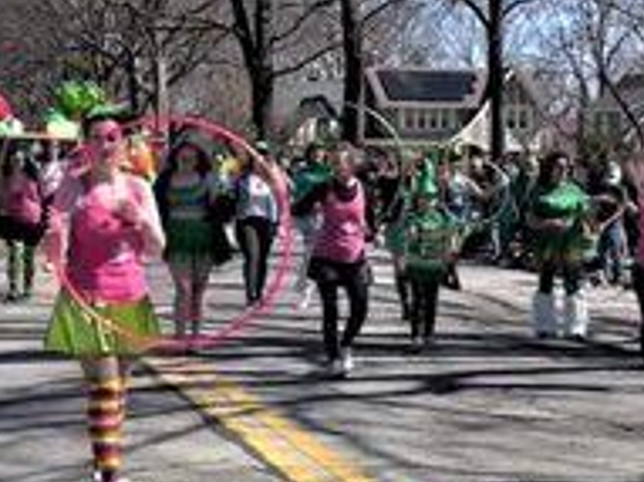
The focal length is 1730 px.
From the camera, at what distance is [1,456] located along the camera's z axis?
30.8ft

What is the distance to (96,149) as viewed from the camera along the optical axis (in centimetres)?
843

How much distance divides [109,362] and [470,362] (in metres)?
6.18

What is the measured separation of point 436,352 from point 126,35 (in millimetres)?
45518

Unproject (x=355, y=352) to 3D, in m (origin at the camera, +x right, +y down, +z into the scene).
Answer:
(0.28, 0.92, 14.45)

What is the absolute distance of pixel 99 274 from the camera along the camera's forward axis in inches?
327

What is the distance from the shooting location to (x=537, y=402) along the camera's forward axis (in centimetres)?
1154

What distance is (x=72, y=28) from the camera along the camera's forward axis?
6361 centimetres

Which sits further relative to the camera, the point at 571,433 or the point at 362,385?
the point at 362,385

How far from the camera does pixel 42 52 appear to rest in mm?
66868

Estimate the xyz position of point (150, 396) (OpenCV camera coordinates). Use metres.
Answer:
(-1.11, 1.01, 11.50)

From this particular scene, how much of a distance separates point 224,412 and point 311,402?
0.76 metres

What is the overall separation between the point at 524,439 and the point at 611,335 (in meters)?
6.93

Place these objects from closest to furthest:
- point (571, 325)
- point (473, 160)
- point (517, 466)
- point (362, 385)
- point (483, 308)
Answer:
point (517, 466), point (362, 385), point (571, 325), point (483, 308), point (473, 160)

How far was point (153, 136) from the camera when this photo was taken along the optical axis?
56.7ft

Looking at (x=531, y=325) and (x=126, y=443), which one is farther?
(x=531, y=325)

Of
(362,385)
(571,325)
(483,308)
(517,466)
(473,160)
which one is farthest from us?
(473,160)

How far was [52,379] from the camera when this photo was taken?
1265cm

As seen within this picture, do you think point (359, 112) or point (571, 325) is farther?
point (359, 112)

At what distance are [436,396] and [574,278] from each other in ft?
14.3

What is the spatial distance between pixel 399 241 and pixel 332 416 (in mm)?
5143

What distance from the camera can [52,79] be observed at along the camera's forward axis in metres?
74.9

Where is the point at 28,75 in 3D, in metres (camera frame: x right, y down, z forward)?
(-11.78, -6.70, 72.67)
